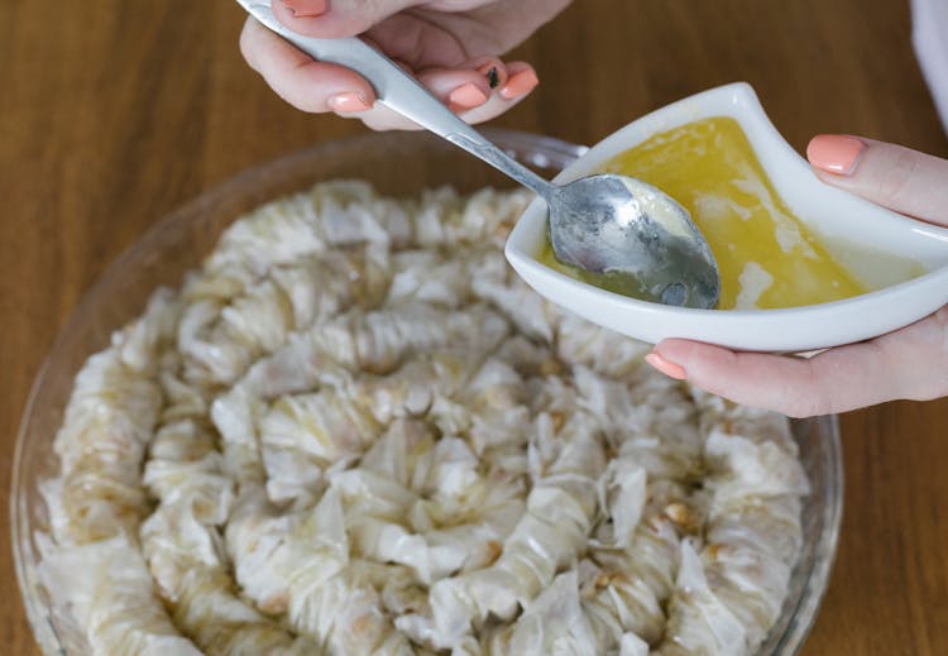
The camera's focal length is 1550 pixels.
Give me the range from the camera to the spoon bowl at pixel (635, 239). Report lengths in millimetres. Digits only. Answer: 444
